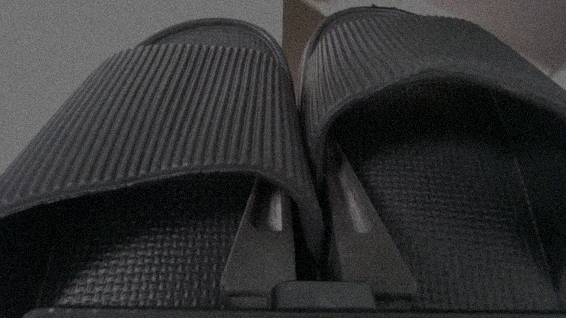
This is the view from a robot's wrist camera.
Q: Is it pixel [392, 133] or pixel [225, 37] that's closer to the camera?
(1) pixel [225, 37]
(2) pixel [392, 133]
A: 2
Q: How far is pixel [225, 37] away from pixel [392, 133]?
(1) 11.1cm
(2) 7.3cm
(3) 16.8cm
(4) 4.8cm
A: 1
